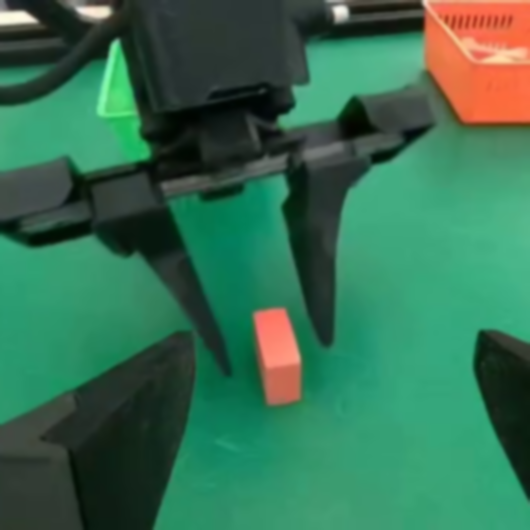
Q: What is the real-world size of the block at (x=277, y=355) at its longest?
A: 0.042 metres.
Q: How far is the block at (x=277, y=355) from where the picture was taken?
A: 0.194 metres.
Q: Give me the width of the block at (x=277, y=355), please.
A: 0.017 metres.
